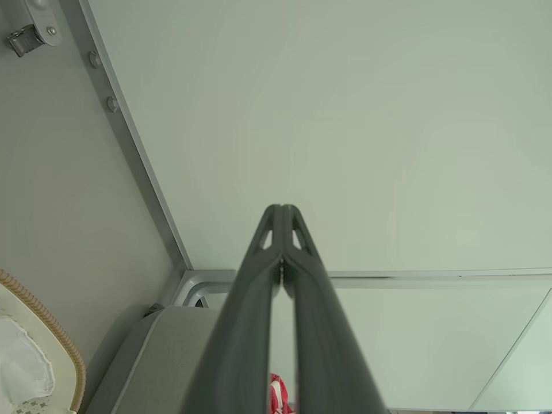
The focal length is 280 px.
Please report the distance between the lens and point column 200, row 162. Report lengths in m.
Approx. 0.674 m.
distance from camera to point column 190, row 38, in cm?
Approx. 51.3 cm.
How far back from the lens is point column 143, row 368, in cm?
Approx. 55.6 cm.
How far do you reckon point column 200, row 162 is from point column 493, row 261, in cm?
Approx. 82.6 cm.
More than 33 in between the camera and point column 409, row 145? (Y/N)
N.
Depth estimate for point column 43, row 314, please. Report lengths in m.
Approx. 0.334 m.
